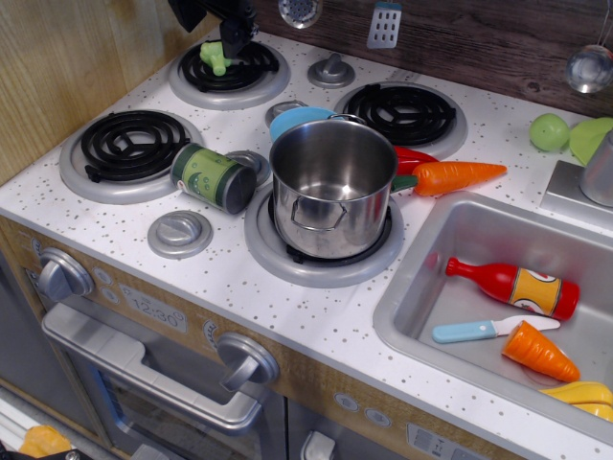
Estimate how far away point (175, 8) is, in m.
0.504
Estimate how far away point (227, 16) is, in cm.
47.7
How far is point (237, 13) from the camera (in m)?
0.456
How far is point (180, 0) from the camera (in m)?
0.495
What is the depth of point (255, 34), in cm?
47.8
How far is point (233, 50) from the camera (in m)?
0.497
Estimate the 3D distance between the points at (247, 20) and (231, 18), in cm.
2.1
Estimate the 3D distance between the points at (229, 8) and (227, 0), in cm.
0.7
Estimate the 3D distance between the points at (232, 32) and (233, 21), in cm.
0.8
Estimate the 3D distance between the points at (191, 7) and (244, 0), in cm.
7.6
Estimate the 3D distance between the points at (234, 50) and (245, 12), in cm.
4.6
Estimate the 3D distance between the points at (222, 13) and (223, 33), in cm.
1.5
